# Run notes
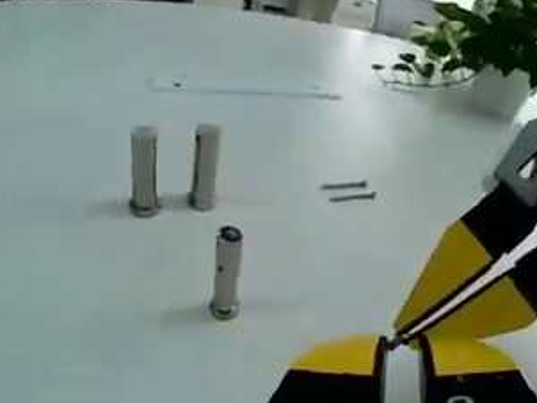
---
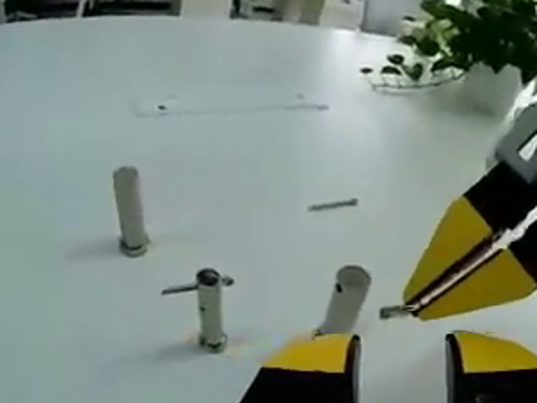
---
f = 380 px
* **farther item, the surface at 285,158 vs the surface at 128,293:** surface at 285,158
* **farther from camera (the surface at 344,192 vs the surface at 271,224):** surface at 344,192
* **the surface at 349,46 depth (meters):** 0.97
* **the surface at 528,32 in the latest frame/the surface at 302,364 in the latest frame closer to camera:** surface at 302,364 in the latest frame
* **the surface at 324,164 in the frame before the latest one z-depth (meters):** 0.40
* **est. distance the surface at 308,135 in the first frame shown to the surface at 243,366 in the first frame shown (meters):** 0.30
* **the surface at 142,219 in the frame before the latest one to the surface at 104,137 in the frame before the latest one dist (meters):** 0.13
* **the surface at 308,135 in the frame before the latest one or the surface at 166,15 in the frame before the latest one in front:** surface at 308,135 in the frame before the latest one
